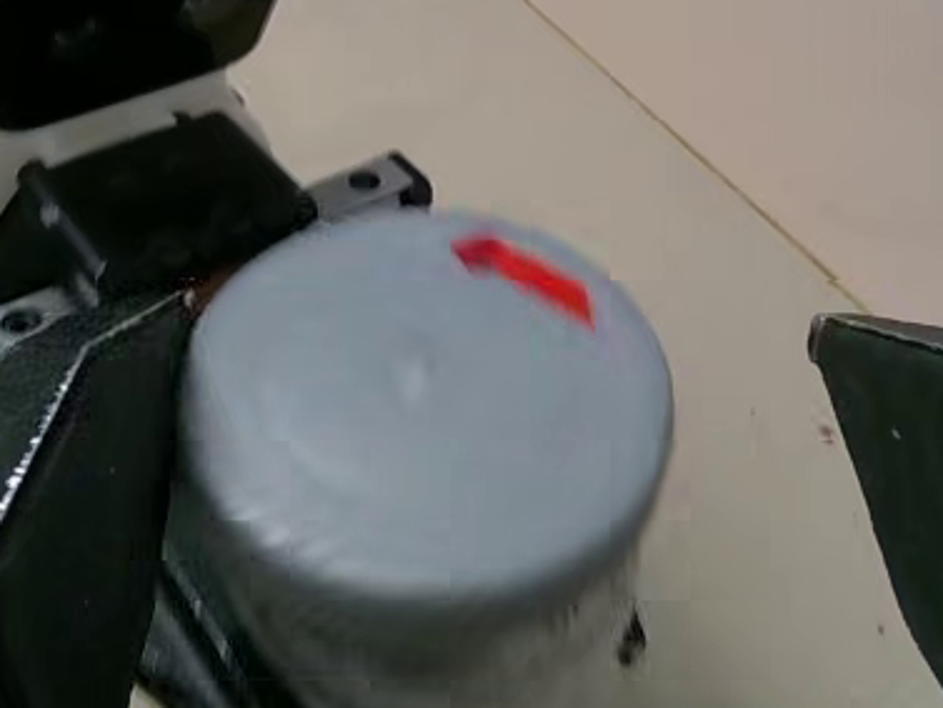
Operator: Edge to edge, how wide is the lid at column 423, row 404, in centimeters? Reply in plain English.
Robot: The breadth of the lid at column 423, row 404 is about 4.6 centimeters.
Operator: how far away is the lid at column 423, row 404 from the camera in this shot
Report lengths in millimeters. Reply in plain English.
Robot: The lid at column 423, row 404 is at a depth of 91 millimeters.
